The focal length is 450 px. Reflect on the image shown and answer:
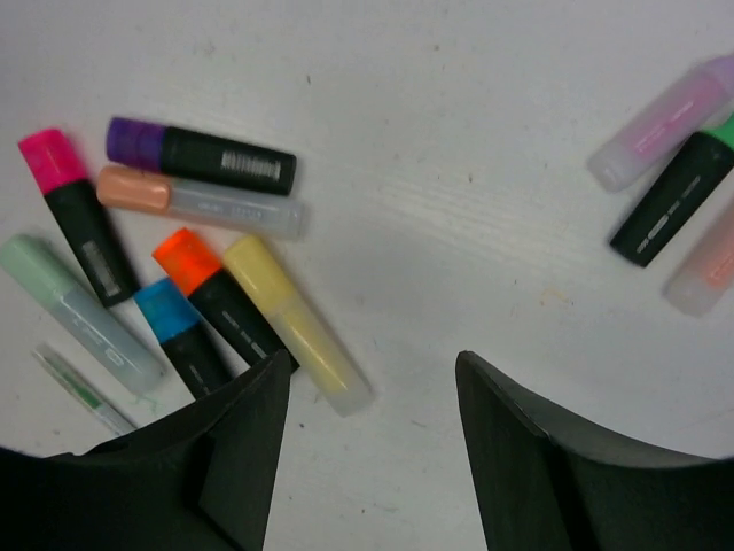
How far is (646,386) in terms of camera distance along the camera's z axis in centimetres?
26.3

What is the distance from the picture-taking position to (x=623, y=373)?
0.263m

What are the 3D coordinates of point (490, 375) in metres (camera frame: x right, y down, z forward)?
(0.029, 0.024, 0.115)

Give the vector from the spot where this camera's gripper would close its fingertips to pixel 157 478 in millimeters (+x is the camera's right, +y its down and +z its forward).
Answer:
(-26, 7, -93)

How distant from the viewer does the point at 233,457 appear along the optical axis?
87 mm

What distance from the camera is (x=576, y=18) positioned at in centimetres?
24.4

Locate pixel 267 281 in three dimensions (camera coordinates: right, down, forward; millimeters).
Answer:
(-60, -1, 250)

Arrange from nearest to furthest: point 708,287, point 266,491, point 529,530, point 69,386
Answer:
point 529,530 → point 266,491 → point 708,287 → point 69,386

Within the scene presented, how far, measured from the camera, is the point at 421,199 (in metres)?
0.258

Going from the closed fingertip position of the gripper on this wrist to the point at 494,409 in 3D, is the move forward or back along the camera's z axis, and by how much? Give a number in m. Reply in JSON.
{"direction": "back", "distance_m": 0.048}

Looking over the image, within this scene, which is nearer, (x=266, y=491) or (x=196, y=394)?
(x=266, y=491)

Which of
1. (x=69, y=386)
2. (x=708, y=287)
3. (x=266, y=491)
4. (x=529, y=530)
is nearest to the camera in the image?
(x=529, y=530)

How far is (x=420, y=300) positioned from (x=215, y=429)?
193 millimetres

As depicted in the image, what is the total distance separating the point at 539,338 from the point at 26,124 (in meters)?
0.328

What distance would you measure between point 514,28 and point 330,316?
191mm

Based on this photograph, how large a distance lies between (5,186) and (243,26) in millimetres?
173

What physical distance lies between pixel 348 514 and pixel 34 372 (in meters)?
0.216

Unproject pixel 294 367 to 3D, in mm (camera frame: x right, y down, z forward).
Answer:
(-47, 49, 260)

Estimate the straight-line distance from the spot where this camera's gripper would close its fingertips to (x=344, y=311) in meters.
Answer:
0.119

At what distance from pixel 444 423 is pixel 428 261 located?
0.098 m

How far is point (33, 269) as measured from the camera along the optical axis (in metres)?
0.256

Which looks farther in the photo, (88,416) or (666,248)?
(88,416)

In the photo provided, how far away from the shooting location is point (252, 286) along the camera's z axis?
0.251 meters

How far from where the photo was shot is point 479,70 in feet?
0.817

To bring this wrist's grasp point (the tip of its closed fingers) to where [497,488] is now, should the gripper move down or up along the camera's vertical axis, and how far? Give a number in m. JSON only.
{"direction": "down", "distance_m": 0.028}

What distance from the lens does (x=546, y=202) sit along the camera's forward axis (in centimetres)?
25.5
